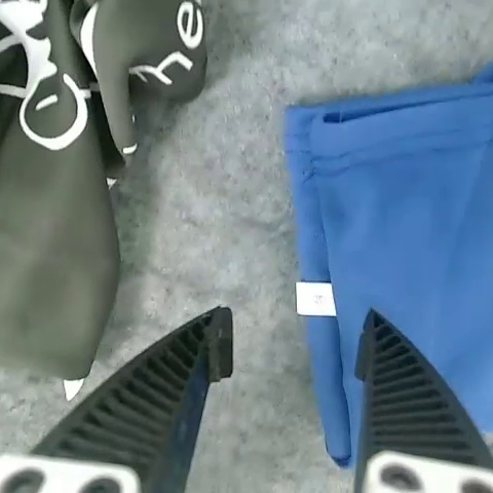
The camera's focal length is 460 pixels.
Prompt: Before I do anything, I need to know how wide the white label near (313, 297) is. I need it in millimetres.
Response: around 15 mm

